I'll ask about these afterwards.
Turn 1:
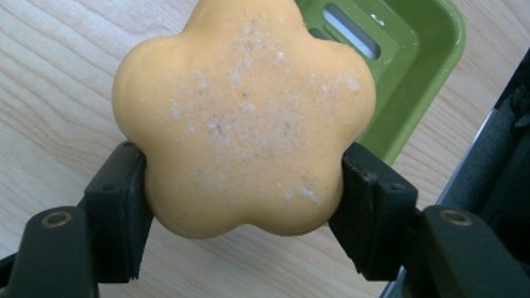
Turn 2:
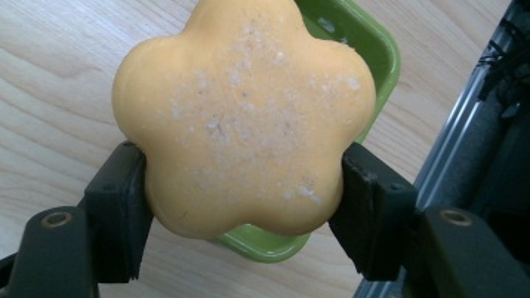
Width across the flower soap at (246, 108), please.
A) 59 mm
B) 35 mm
A)
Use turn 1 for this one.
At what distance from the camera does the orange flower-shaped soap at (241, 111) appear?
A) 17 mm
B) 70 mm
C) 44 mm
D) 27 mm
B)
